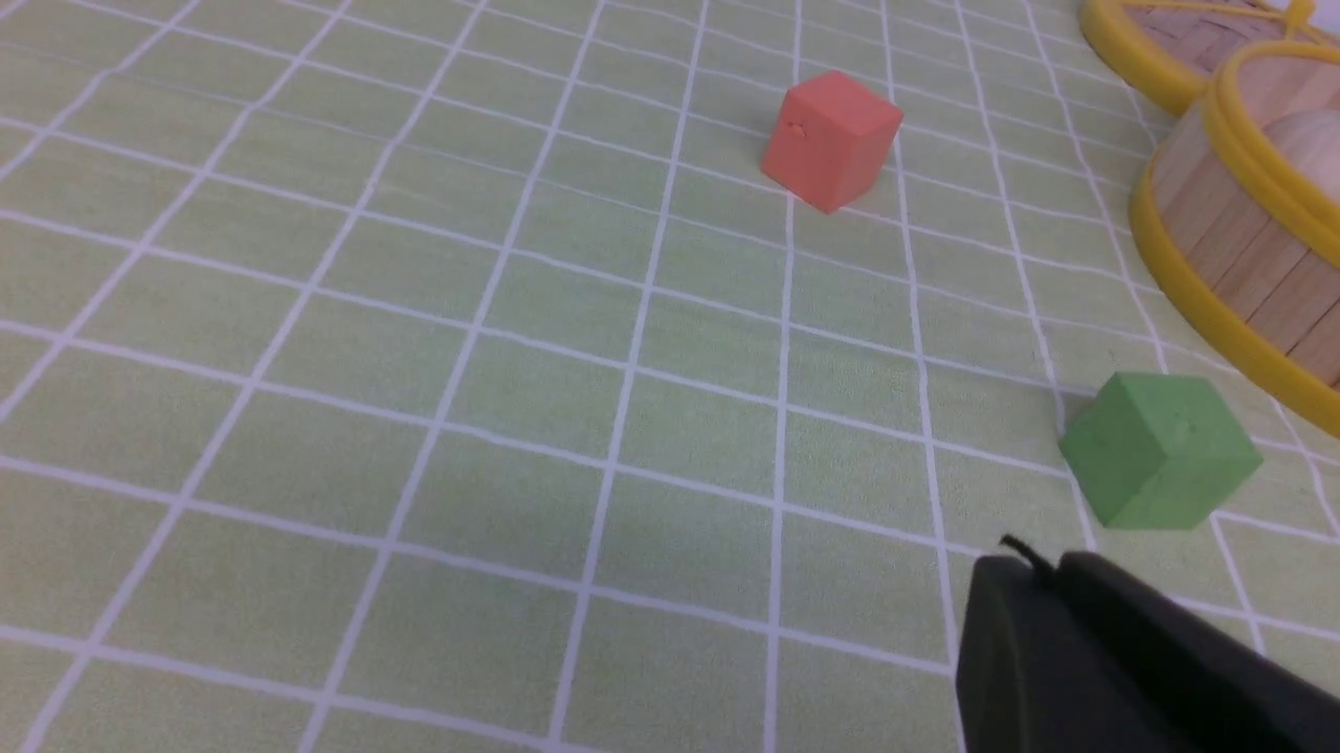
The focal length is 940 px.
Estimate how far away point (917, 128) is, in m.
0.442
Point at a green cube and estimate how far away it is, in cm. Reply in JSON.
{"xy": [1161, 449], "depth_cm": 26.8}
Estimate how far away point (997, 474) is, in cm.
29.2
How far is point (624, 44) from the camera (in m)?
0.426
